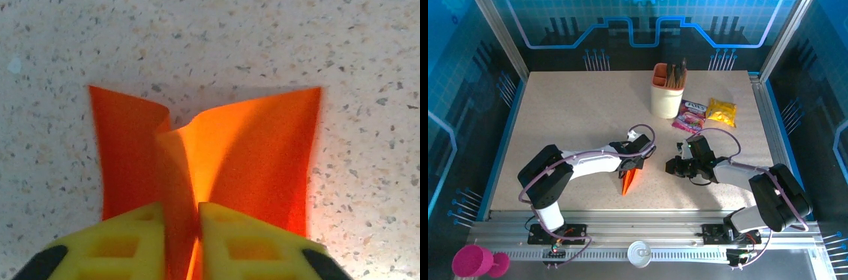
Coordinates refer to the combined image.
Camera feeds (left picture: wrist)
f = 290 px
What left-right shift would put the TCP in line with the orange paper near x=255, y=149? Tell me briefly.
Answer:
It comes to 0.030m to the right.
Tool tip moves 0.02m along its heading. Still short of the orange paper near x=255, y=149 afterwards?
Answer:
yes
